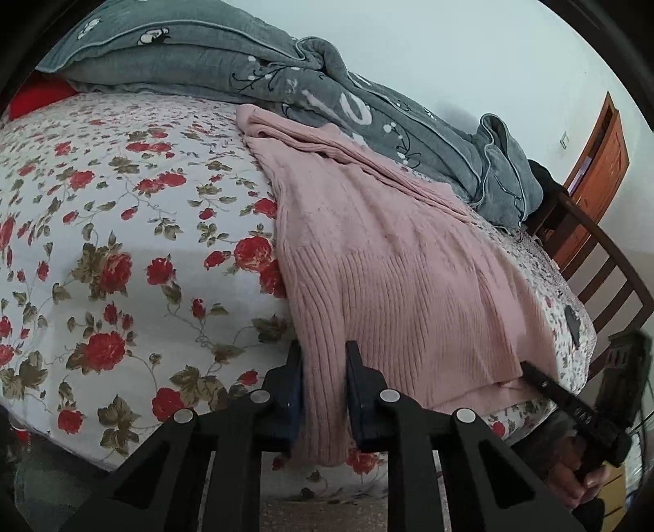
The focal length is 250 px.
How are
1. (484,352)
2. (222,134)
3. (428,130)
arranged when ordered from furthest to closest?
(428,130), (222,134), (484,352)

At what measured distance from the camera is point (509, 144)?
576 mm

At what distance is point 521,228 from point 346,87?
881 mm

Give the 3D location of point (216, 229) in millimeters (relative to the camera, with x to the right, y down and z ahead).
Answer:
(-56, -29, 122)

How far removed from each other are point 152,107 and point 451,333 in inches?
18.90

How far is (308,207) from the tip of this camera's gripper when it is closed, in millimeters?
84

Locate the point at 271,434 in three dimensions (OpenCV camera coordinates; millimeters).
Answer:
(-15, 44, 64)

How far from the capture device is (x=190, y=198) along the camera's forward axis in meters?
0.127

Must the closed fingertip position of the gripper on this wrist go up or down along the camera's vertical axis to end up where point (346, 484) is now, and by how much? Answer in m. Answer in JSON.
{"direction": "down", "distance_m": 0.058}

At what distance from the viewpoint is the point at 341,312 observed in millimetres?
111

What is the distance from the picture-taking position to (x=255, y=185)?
16.2 centimetres

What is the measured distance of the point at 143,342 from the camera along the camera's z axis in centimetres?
8.7

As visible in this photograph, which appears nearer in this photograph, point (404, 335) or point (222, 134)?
point (404, 335)

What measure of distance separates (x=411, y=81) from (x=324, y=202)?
0.930 m

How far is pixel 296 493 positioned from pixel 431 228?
22.6 centimetres

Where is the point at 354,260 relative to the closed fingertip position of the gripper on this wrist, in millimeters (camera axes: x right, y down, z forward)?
(17, -47, 1)

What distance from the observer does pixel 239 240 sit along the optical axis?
12.4 centimetres

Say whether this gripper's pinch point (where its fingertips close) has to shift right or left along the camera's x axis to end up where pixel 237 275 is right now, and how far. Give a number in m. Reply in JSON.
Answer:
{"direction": "left", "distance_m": 0.040}

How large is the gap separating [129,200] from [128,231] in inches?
0.97

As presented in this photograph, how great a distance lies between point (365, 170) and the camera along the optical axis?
282mm

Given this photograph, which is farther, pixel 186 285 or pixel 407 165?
pixel 407 165

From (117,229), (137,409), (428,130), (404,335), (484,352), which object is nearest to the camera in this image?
(137,409)

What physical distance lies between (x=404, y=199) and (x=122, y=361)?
0.276 m

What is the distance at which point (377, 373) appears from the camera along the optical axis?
0.300 ft

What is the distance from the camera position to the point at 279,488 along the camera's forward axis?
0.079 meters

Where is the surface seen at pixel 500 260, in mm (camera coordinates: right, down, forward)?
(223, -31, 258)
